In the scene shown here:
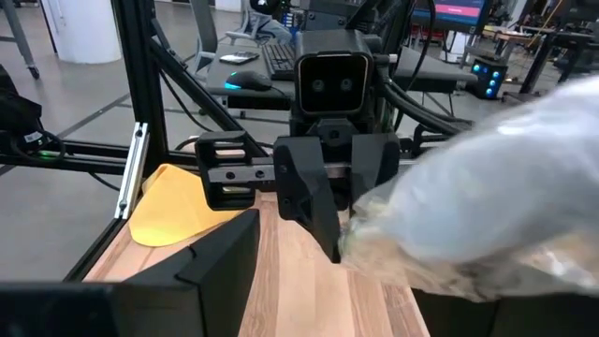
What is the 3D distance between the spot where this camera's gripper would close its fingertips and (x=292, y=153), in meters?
0.08

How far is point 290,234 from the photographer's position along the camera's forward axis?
458mm

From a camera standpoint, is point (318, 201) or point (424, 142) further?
point (424, 142)

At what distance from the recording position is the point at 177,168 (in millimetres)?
429

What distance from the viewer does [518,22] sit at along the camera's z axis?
162.98 inches

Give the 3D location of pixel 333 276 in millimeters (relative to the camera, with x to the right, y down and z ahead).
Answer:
(45, 140, 399)

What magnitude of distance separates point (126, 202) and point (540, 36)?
5288 mm

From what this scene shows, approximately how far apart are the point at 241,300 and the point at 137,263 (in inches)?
14.34

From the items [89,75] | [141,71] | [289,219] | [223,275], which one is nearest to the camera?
[223,275]

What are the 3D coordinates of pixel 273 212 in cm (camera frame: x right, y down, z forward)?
(-4.2, 6.9, 50.0)

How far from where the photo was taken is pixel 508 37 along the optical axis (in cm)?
420.7

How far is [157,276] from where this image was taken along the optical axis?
60mm

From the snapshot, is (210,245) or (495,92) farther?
(495,92)

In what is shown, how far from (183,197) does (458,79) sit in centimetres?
86.2

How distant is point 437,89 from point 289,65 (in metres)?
0.46

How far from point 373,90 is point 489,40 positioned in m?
5.67

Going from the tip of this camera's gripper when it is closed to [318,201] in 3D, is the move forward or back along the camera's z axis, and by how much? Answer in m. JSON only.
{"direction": "forward", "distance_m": 0.052}

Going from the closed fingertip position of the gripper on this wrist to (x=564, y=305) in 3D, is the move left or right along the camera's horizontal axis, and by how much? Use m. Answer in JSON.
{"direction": "right", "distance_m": 0.031}

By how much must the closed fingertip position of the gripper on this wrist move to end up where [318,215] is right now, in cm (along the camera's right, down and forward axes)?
(-0.1, 0.5, 4.8)

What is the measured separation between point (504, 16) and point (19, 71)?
6241 mm

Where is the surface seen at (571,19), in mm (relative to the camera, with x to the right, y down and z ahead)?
(3358, -1863, 3740)

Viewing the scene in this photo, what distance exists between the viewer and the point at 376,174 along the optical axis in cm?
17.4

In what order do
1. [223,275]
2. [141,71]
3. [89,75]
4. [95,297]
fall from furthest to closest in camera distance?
1. [89,75]
2. [141,71]
3. [223,275]
4. [95,297]

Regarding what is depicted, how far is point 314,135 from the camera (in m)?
0.20

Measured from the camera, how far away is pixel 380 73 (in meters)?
0.21

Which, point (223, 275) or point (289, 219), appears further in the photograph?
point (289, 219)

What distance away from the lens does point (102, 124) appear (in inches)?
101.29
